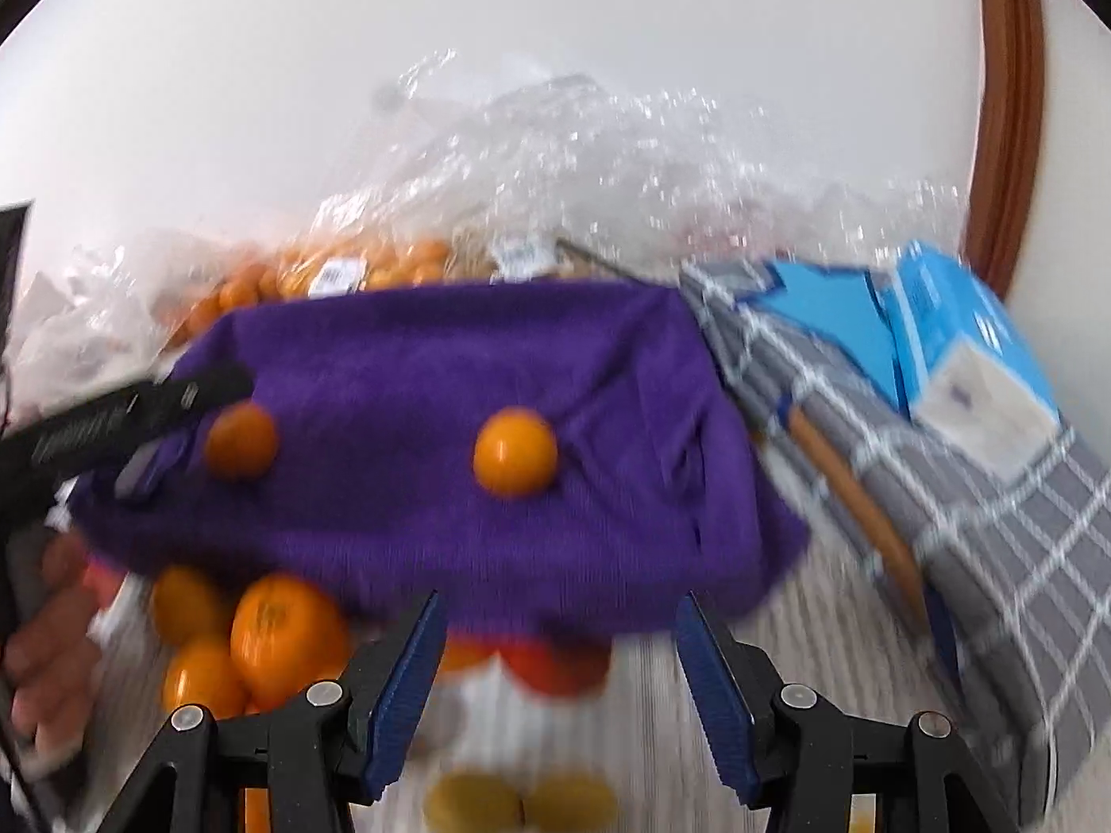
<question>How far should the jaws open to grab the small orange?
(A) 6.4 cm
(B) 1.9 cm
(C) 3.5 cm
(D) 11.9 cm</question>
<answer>C</answer>
